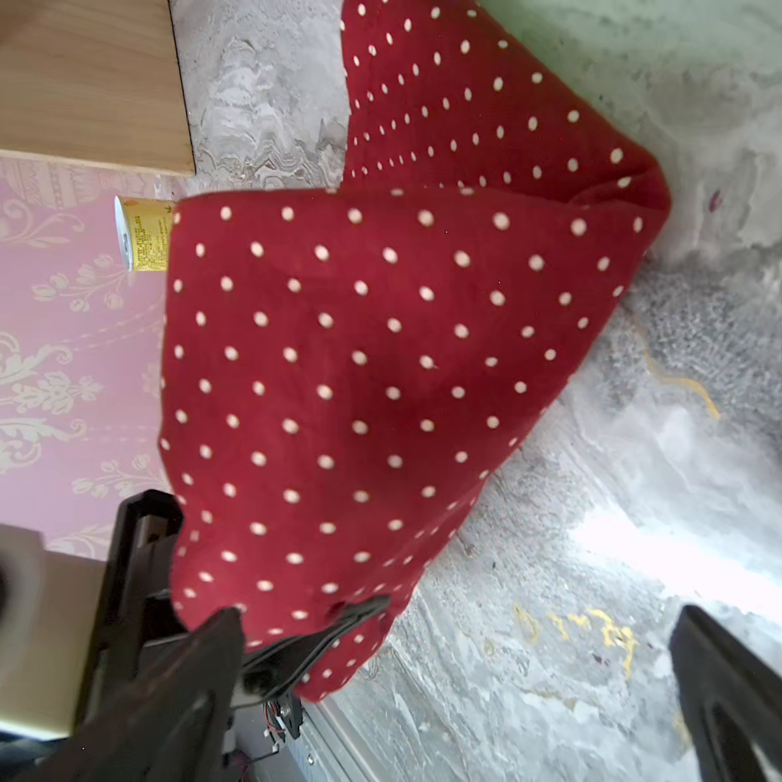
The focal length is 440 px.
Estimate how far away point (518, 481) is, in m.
0.186
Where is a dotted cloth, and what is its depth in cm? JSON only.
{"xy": [386, 316], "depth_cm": 11.2}
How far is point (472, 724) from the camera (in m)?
0.235
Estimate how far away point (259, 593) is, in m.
0.140
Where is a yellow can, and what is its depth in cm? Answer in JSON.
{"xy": [143, 216], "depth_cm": 46.8}
